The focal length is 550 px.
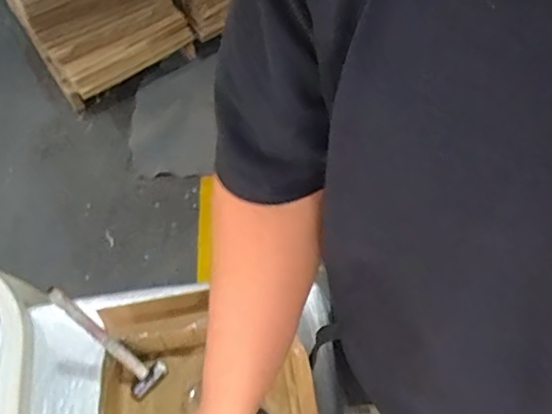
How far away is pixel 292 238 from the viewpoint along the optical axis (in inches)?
17.19

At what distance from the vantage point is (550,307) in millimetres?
255

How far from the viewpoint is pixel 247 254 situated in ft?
1.437

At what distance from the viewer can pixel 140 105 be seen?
2.016 m

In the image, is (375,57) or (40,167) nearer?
(375,57)

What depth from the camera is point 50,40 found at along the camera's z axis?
5.841 ft

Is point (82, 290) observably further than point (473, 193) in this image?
Yes

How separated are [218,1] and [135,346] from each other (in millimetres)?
1511

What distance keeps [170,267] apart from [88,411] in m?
1.020

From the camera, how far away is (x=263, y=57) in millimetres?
339

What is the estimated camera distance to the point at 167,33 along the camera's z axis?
6.403 ft

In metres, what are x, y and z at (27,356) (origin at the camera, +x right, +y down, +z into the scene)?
(-0.344, 0.207, 0.771)

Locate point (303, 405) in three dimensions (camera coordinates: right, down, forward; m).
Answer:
(0.034, 0.245, 0.674)

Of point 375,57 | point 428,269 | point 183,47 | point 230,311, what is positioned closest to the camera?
point 375,57

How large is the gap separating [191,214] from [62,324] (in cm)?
99.0

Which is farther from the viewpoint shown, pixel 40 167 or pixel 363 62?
pixel 40 167

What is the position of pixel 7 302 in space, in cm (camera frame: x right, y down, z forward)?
(-38.5, 13.7, 79.8)

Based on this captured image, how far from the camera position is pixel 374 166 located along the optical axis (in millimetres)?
286

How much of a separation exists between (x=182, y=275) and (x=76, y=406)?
3.185 feet

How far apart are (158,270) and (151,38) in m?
0.831

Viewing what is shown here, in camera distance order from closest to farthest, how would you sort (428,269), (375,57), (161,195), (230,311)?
(375,57) < (428,269) < (230,311) < (161,195)

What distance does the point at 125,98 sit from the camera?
203.3 cm

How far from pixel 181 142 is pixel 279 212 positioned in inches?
59.93
